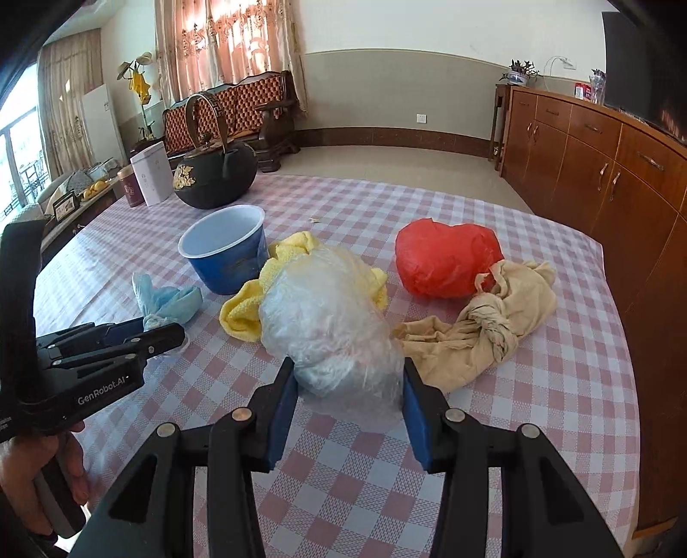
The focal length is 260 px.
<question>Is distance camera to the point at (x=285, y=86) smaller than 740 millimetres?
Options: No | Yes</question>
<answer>No</answer>
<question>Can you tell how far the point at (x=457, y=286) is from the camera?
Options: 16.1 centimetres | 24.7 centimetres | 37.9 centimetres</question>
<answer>16.1 centimetres</answer>
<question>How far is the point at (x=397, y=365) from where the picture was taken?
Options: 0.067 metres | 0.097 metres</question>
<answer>0.097 metres</answer>
